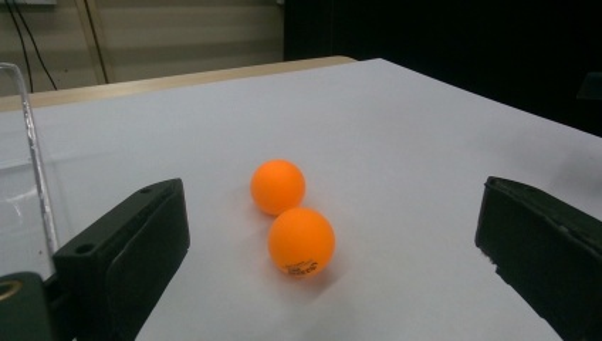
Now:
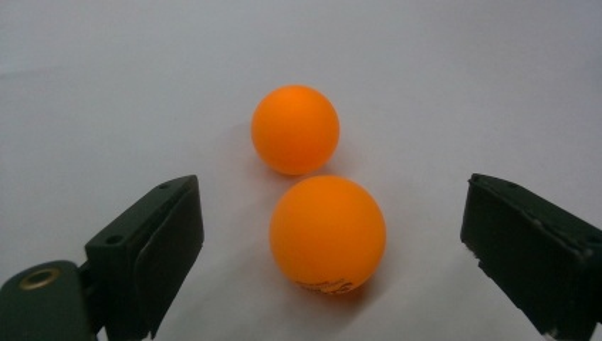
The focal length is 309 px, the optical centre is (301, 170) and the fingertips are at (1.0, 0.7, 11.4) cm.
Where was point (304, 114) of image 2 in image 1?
[282, 175]
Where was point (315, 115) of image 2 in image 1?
[289, 175]
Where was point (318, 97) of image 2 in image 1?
[291, 165]
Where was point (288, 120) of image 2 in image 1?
[273, 178]
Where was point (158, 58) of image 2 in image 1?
[176, 144]
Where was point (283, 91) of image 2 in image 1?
[269, 163]
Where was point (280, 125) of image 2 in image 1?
[268, 182]
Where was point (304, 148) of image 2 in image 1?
[284, 195]
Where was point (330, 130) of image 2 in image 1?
[299, 183]
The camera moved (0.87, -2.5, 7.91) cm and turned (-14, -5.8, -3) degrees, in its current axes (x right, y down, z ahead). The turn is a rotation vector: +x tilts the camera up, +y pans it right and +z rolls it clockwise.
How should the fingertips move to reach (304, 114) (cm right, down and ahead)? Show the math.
Match in image 1: (282, 175)
Lens distortion: small
Corrected for the turn = (282, 175) rotated by (14, 5.8, 3) degrees = (315, 98)
Shift in y = 98 − 114 = -16 px
Pixels from centre = 98 − 170 = -72 px
Depth = (focal length × move down − pixels from centre × move ahead) ÷ shift = (309 × (-2.5) − (-72) × 7.91) ÷ (-16) = (-772.5 − (-569.52)) ÷ (-16) = -202.98 ÷ (-16) = 12.7 cm
Right of the camera = (x − centre x) × depth ÷ focal length = (304 − 301) × 12.7 ÷ 309 = 0.1 cm
Down from the camera = (y − centre y) × depth ÷ focal length = (114 − 170) × 12.7 ÷ 309 = -2.3 cm
From the fingertips = (right, down, depth) − fingertips = (0.1, -2.3, 12.7) − (1.0, 0.7, 11.4) = (-0.9, -3.0, 1.3) cm
If I closed now, would that point be between the fingertips? no
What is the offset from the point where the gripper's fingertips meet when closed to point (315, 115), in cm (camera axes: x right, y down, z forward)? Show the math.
Match in image 1: (289, 175)
Lens distortion: small
Corrected for the turn = (289, 175) rotated by (14, 5.8, 3) degrees = (322, 98)
Shift in y = 98 − 115 = -17 px
Pixels from centre = 98 − 170 = -72 px
Depth = (focal length × move down − pixels from centre × move ahead) ÷ shift = (309 × (-2.5) − (-72) × 7.91) ÷ (-17) = (-772.5 − (-569.52)) ÷ (-17) = -202.98 ÷ (-17) = 11.9 cm
Right of the camera = (x − centre x) × depth ÷ focal length = (315 − 301) × 11.9 ÷ 309 = 0.5 cm
Down from the camera = (y − centre y) × depth ÷ focal length = (115 − 170) × 11.9 ÷ 309 = -2.1 cm
From the fingertips = (right, down, depth) − fingertips = (0.5, -2.1, 11.9) − (1.0, 0.7, 11.4) = (-0.5, -2.8, 0.5) cm
If I closed now, would that point be between the fingertips? no
